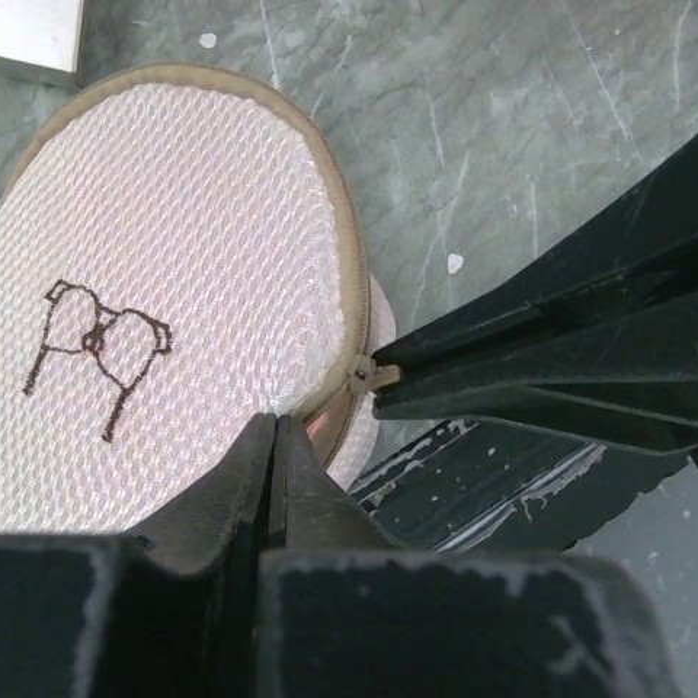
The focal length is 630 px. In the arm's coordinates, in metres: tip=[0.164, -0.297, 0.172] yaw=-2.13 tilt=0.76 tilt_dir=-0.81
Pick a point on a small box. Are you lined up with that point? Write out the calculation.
Small box: pixel (13, 37)
Where the gripper would land, going straight down: (217, 335)
Gap right in the image ≈ -0.080 m
Gap up in the image ≈ 0.120 m
Image right, in the arm's axes = (cos(yaw), sin(yaw)) = (cos(-2.13), sin(-2.13)) = (-0.531, -0.848)
Image up, in the arm's axes = (-sin(yaw), cos(yaw)) = (0.848, -0.531)
Move = gap right · image right + gap up · image up = -0.080 · (-0.531, -0.848) + 0.120 · (0.848, -0.531) = (0.144, 0.004) m
Goal = tip + move = (0.164, -0.297) + (0.144, 0.004) = (0.308, -0.293) m
Distance to move = √(0.144² + 0.004²) = 0.144 m
Lined up (within 0.02 m)? 0.144 ≥ 0.02, so no
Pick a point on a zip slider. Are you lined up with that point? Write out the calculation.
Zip slider: pixel (372, 377)
Where the gripper would land, going straight down: (217, 335)
Gap right in the image ≈ 0.022 m
Gap up in the image ≈ 0.012 m (as if seen from straight overhead; perspective puts the point's pixel below the landing spot)
Image right, in the arm's axes = (cos(yaw), sin(yaw)) = (cos(-2.13), sin(-2.13)) = (-0.531, -0.848)
Image up, in the arm's axes = (-sin(yaw), cos(yaw)) = (0.848, -0.531)
Move = gap right · image right + gap up · image up = 0.022 · (-0.531, -0.848) + 0.012 · (0.848, -0.531) = (-0.002, -0.025) m
Goal = tip + move = (0.164, -0.297) + (-0.002, -0.025) = (0.162, -0.322) m
Distance to move = √((-0.002)² + (-0.025)²) = 0.025 m
Lined up (within 0.02 m)? 0.025 ≥ 0.02, so no
